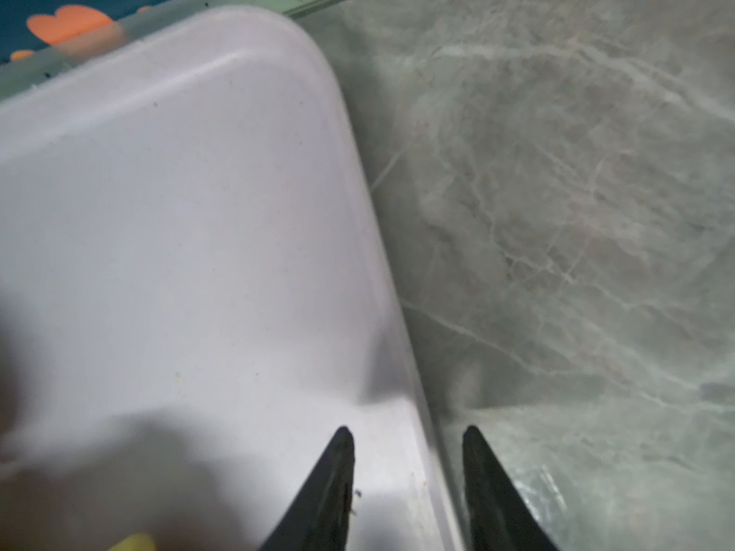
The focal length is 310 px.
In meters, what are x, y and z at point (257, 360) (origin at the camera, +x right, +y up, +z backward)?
(-0.039, -0.029, -0.120)

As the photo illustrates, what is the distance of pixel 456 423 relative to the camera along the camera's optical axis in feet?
0.348

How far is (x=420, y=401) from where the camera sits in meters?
0.108

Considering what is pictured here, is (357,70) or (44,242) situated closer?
(357,70)

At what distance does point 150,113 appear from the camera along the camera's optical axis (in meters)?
0.121

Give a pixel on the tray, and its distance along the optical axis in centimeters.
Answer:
[182, 215], 12.2 centimeters

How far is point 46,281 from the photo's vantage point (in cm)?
13.3

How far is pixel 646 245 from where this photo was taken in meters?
0.089

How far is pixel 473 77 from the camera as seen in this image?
9.6 centimetres

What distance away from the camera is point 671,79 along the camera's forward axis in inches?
3.28

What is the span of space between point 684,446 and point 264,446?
0.473ft

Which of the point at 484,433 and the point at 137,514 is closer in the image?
the point at 484,433

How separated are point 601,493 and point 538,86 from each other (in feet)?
0.423

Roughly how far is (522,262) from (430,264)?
0.100 ft

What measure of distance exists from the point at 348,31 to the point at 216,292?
9.8 cm

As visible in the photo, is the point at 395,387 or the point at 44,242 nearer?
the point at 395,387

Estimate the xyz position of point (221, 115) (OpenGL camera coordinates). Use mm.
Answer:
(-51, 54, -116)

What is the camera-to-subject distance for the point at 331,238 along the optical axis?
111 mm
